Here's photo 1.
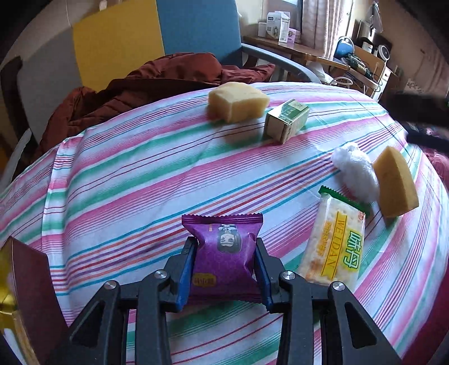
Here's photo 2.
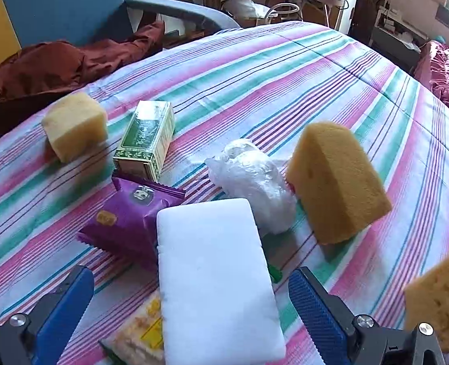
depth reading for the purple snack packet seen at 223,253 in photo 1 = 93 mm
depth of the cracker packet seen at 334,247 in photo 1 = 108 mm
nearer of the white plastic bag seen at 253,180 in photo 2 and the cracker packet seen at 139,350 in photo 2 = The cracker packet
